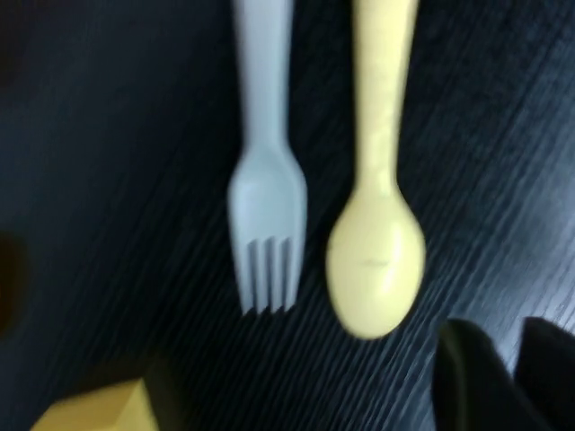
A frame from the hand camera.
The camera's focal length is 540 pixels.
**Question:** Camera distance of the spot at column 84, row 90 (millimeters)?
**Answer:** 199 millimeters

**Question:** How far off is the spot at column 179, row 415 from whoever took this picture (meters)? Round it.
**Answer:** 0.22 meters

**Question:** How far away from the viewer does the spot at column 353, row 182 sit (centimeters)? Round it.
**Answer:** 21 centimeters

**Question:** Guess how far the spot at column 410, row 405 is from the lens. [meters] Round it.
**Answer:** 0.22 meters

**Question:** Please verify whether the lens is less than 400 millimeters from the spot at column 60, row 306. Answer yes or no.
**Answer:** Yes

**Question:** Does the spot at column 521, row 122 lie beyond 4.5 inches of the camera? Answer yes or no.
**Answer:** Yes

